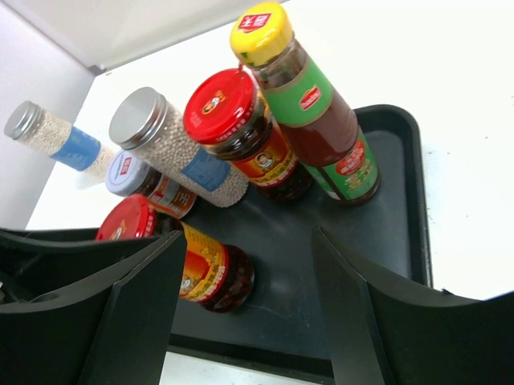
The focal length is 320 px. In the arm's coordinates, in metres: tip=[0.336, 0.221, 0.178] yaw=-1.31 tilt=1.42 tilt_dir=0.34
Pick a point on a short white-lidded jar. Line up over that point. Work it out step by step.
Short white-lidded jar: at (131, 176)
Going straight down, the gripper lands at: (347, 298)
Error right in the picture ≈ -0.177 m
Error up in the picture ≈ 0.126 m
Picture right, in the arm's axes = (cos(yaw), sin(yaw)) = (cos(-1.31), sin(-1.31)) = (0.258, -0.966)
Picture up, in the arm's axes = (-sin(yaw), cos(yaw)) = (0.966, 0.258)
Move = error right × picture right + error up × picture up = -0.177 × (0.258, -0.966) + 0.126 × (0.966, 0.258) = (0.076, 0.203) m
New position = tip + move = (0.336, 0.221) + (0.076, 0.203) = (0.412, 0.424) m
Distance to move = √(0.076² + 0.203²) = 0.217 m
Already lined up (within 0.02 m)? 0.217 ≥ 0.02, so no
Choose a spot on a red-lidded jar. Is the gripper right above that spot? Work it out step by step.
Red-lidded jar: at (229, 119)
Going straight down, the gripper lands at: (347, 298)
Error right in the picture ≈ -0.026 m
Error up in the picture ≈ 0.100 m
Picture right, in the arm's axes = (cos(yaw), sin(yaw)) = (cos(-1.31), sin(-1.31)) = (0.258, -0.966)
Picture up, in the arm's axes = (-sin(yaw), cos(yaw)) = (0.966, 0.258)
Move = error right × picture right + error up × picture up = -0.026 × (0.258, -0.966) + 0.100 × (0.966, 0.258) = (0.090, 0.051) m
New position = tip + move = (0.336, 0.221) + (0.090, 0.051) = (0.426, 0.272) m
Distance to move = √(0.090² + 0.051²) = 0.103 m
Lined up (within 0.02 m)? 0.103 ≥ 0.02, so no
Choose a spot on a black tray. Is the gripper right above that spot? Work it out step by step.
Black tray: at (274, 334)
Going straight down, the gripper lands at: (347, 298)
Error right in the picture ≈ -0.070 m
Error up in the picture ≈ -0.024 m
Picture right, in the arm's axes = (cos(yaw), sin(yaw)) = (cos(-1.31), sin(-1.31)) = (0.258, -0.966)
Picture up, in the arm's axes = (-sin(yaw), cos(yaw)) = (0.966, 0.258)
Move = error right × picture right + error up × picture up = -0.070 × (0.258, -0.966) + (-0.024) × (0.966, 0.258) = (-0.041, 0.061) m
New position = tip + move = (0.336, 0.221) + (-0.041, 0.061) = (0.295, 0.282) m
Distance to move = √((-0.041)² + 0.061²) = 0.073 m
Lined up (within 0.02 m)? 0.073 ≥ 0.02, so no
